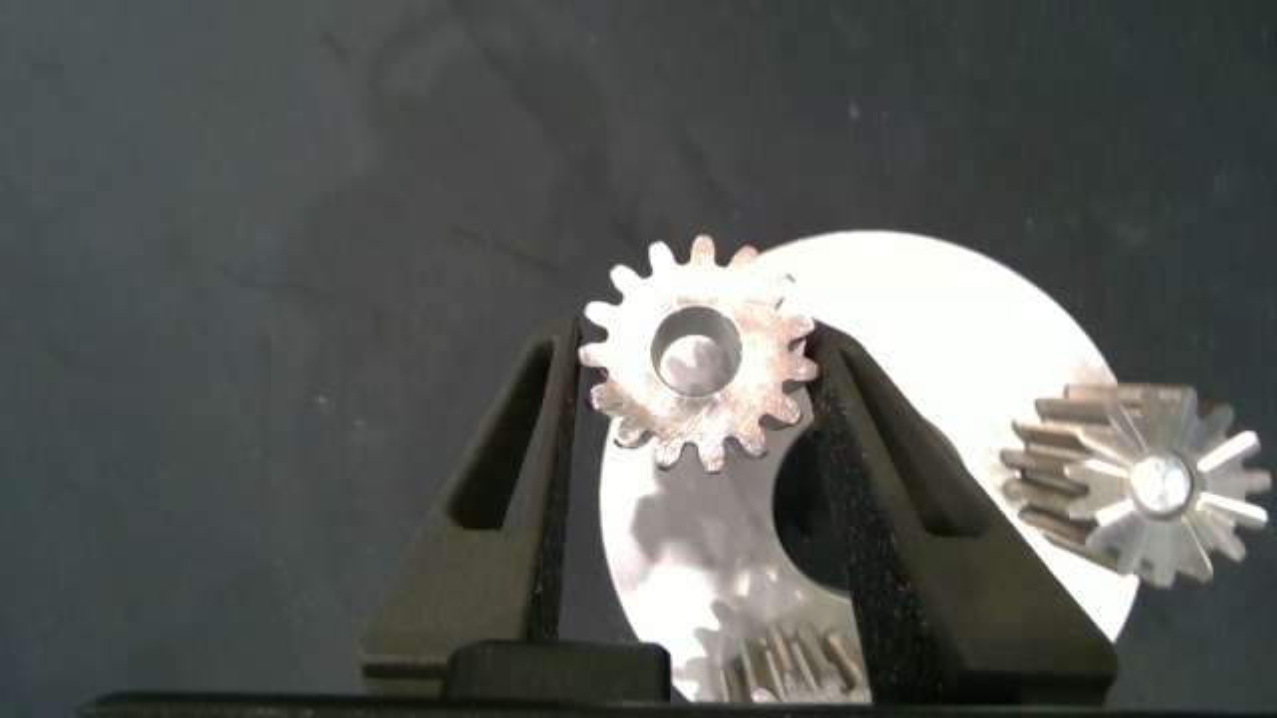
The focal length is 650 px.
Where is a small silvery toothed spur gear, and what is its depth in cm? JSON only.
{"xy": [699, 359], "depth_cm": 12.0}
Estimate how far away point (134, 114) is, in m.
0.18
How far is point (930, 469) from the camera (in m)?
0.09
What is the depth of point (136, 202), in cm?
18.2
